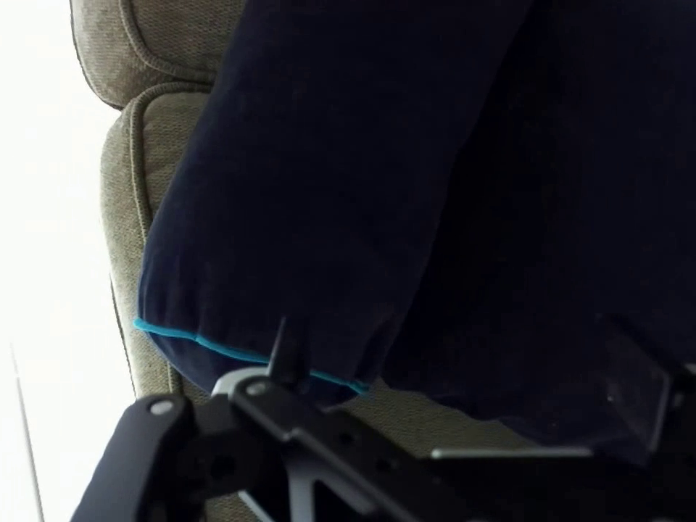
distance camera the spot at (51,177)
57.3 centimetres

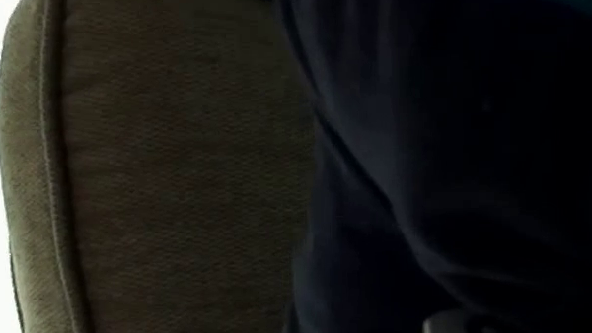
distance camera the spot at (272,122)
37.6 centimetres

